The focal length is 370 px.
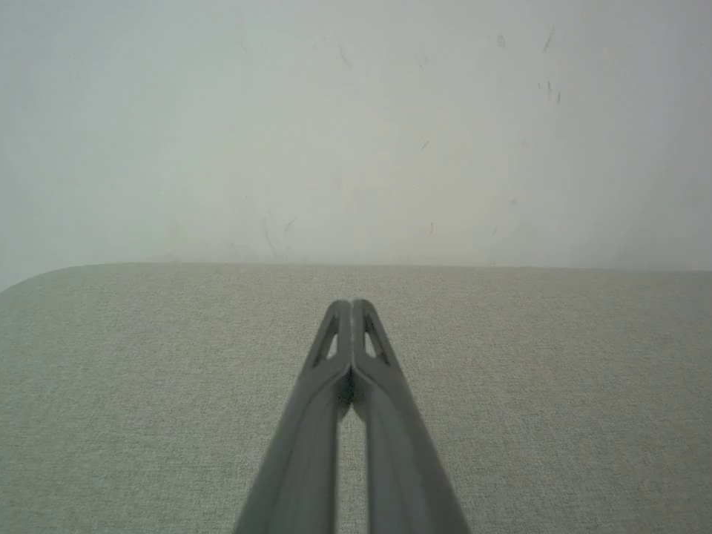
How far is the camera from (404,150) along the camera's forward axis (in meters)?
0.525

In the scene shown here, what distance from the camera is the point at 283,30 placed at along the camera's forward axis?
1.434 ft

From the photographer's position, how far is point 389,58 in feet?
1.504

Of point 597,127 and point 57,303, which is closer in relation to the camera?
point 57,303

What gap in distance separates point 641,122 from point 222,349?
2.079 feet

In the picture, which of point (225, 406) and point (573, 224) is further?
point (573, 224)

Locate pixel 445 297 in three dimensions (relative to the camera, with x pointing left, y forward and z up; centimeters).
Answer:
(-8.7, 36.0, -3.1)

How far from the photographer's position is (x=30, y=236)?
582 millimetres

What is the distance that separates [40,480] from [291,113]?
0.448 m

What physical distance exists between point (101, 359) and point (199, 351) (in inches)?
2.94

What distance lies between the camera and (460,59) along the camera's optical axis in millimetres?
461

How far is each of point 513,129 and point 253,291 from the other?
1.382 feet

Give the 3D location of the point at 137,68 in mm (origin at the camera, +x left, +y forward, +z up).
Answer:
(279, 454, 253)

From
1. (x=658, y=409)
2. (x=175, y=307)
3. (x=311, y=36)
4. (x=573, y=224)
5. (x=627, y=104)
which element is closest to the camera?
(x=658, y=409)

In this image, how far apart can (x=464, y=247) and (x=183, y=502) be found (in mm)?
528

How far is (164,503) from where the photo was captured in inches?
7.59

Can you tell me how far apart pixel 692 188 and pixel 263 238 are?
71.1 cm

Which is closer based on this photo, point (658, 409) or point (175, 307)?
point (658, 409)

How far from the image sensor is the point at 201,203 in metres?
0.561

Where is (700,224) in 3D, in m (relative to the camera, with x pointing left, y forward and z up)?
(-0.603, 0.606, 0.074)

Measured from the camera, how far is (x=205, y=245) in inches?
23.72

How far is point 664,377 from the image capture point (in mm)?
263

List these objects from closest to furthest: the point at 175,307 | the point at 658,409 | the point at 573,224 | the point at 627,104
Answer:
the point at 658,409 < the point at 175,307 < the point at 627,104 < the point at 573,224
